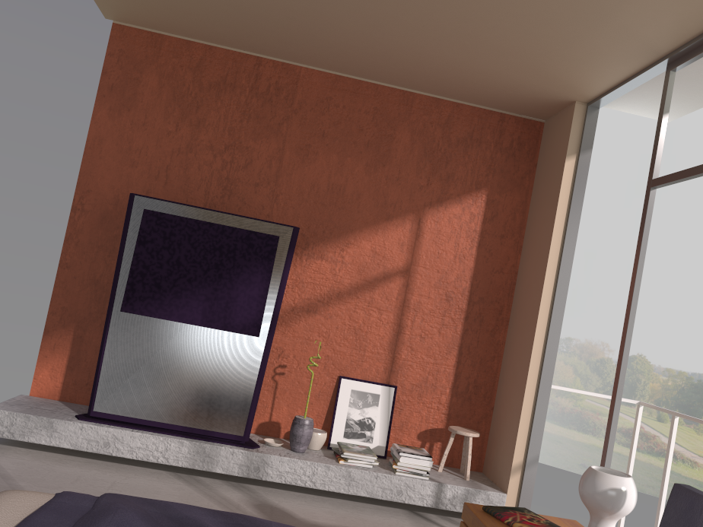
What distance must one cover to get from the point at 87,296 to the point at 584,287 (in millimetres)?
18737

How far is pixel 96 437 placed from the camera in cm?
447

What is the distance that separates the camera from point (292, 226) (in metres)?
4.87

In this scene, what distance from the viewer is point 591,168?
21.8 meters

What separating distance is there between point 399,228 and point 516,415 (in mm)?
1669

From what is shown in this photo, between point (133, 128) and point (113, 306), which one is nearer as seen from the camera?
point (113, 306)

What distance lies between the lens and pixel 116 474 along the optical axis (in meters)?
4.41

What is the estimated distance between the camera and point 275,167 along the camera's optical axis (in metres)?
5.26

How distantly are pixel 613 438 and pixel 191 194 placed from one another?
134 inches

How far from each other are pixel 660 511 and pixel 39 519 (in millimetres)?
3924

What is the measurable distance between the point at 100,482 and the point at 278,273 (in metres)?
1.77

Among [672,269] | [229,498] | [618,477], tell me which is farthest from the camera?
[672,269]

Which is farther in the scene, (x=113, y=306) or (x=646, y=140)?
(x=646, y=140)

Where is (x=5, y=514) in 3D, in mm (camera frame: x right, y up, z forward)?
(-1021, -741, 2005)

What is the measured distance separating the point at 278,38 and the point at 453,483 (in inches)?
135

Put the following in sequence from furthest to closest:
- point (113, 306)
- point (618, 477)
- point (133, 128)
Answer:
point (133, 128) → point (113, 306) → point (618, 477)

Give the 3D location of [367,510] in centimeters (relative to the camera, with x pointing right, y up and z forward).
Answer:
(11, -171, 467)

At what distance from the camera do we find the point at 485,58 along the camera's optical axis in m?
4.50

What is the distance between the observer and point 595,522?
2.69 metres

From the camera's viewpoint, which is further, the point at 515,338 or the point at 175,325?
the point at 515,338

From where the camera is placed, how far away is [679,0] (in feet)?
10.9

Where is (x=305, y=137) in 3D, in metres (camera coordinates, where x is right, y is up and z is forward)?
(-0.36, 0.99, 5.29)

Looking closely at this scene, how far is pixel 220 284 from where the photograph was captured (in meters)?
4.76
